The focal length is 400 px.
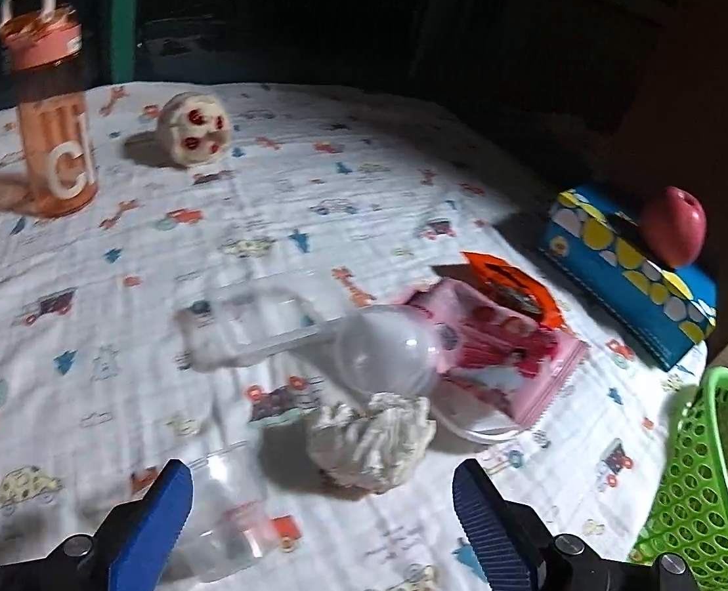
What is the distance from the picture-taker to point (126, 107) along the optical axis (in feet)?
1.53

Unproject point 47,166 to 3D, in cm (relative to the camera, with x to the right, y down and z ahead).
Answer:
(-28.2, -13.4, 27.6)

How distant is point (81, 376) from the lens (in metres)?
0.21

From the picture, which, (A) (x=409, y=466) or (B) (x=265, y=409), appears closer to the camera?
(A) (x=409, y=466)

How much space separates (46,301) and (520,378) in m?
0.34

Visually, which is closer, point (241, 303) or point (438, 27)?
point (241, 303)

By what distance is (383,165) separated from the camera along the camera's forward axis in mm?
519

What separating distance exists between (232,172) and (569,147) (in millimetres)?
592

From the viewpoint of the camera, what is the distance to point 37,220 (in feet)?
1.01

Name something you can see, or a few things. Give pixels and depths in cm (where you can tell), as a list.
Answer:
- clear dome lid (386, 353)
- orange bottle (50, 117): 25.4 cm
- orange wrapper (511, 286): 33.7 cm
- small skull-like toy (195, 130): 37.9 cm
- pink wrapper (507, 351): 23.6 cm
- crumpled white tissue (373, 441): 18.0 cm

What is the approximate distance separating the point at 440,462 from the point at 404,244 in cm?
22.0

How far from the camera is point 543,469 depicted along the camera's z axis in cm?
23.9

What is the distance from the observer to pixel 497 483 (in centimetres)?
22.7

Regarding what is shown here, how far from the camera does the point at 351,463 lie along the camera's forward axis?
17.9cm

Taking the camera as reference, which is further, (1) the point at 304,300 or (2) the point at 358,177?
(2) the point at 358,177

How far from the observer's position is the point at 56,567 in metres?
0.05

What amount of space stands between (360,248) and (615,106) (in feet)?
1.85

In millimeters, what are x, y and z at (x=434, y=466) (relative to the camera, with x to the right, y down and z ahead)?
(45, 102, 227)
